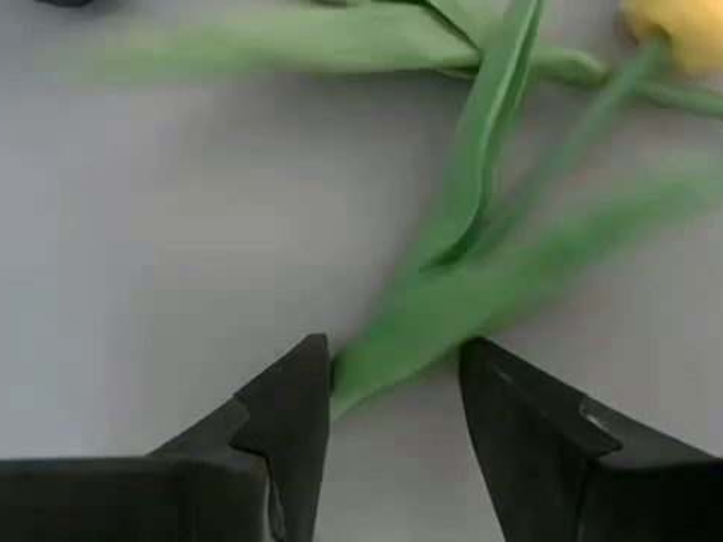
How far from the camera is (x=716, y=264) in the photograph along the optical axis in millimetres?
108

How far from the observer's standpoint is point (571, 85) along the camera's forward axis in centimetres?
11.2

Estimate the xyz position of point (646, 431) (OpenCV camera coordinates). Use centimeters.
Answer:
(3.8, 2.1, 6.5)

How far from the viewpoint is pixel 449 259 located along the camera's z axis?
11.2 centimetres

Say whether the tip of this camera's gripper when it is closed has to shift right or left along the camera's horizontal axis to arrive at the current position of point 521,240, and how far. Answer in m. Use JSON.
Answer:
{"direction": "right", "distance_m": 0.029}

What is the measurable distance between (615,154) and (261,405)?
94 millimetres

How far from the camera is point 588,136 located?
0.108m

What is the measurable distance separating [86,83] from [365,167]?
0.245ft

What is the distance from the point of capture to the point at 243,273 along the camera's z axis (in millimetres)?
117

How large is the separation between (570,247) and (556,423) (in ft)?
0.177

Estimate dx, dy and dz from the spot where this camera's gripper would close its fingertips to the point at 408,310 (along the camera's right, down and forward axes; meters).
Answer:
(0.003, -0.011, 0.000)

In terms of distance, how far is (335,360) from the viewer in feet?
0.373

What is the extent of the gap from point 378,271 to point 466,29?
2.27 inches

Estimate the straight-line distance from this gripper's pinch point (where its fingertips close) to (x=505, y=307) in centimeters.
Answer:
2.7

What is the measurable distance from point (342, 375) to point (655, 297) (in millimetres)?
72

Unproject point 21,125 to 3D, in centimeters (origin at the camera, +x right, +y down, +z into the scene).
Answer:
(-8.8, -3.8, 12.3)

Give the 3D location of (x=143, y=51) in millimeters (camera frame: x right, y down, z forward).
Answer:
(-54, -55, 120)

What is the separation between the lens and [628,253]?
0.110m

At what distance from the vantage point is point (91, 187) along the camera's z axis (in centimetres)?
12.1

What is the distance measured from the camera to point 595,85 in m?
0.110

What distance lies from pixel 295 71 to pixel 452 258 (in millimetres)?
58

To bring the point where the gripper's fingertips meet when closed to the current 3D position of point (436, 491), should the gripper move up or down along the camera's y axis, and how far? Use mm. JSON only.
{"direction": "down", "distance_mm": 31}
